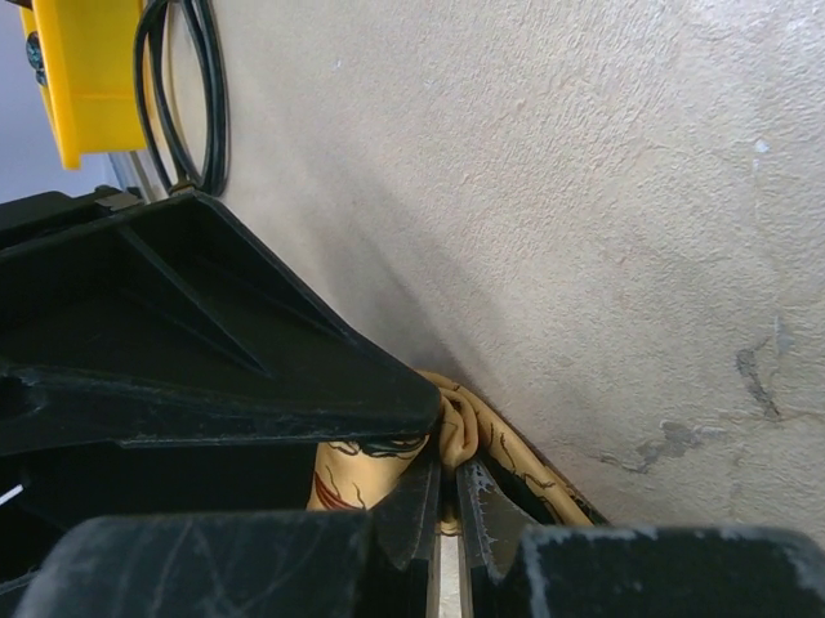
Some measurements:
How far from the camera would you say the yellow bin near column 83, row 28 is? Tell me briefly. About 37.6 centimetres.
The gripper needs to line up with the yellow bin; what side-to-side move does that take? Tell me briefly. It's 25.0 centimetres to the left.
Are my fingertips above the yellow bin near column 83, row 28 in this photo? No.
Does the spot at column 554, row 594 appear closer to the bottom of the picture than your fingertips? Yes.
